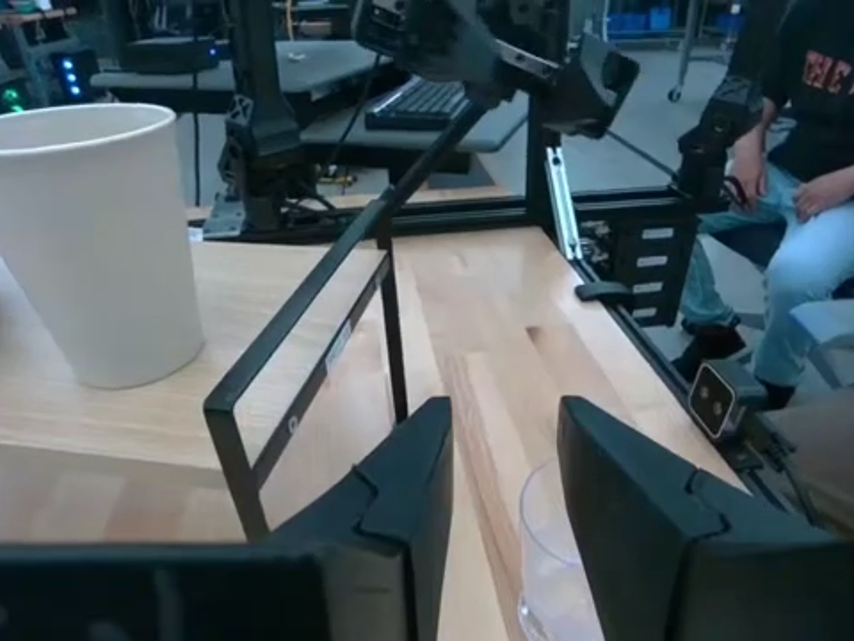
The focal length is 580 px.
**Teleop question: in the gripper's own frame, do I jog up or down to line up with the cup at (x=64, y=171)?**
up

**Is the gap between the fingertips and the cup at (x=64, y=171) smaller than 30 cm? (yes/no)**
yes

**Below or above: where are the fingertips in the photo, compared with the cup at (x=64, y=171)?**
below

